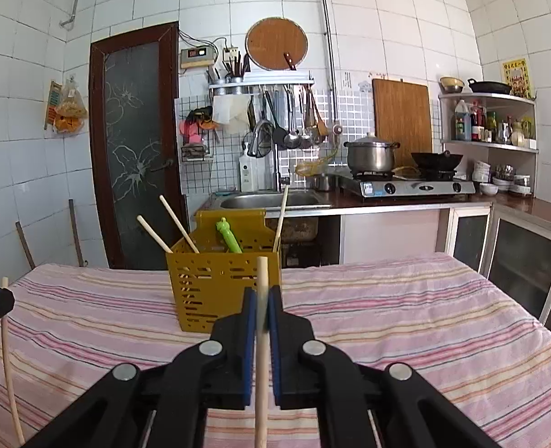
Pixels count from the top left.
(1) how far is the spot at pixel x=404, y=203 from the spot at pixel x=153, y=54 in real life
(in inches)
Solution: About 65.5 inches, straight-line.
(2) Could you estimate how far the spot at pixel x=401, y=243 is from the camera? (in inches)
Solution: The camera is 48.8 inches from the spot at pixel x=401, y=243.
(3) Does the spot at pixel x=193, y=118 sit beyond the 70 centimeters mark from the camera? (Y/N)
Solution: Y
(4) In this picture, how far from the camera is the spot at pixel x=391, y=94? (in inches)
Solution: 60.5 inches.
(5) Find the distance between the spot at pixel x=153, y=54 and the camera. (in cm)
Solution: Approximately 140.1 centimeters.
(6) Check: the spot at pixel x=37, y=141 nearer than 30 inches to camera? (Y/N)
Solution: N
